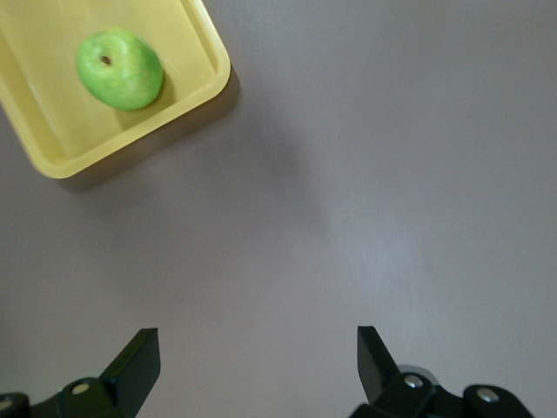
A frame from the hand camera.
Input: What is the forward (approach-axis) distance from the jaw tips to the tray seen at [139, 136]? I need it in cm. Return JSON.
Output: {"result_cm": 22.7}
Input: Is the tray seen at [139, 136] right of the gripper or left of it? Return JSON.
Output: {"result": "left"}
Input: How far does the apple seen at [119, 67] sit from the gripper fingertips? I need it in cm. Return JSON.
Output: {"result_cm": 29.4}
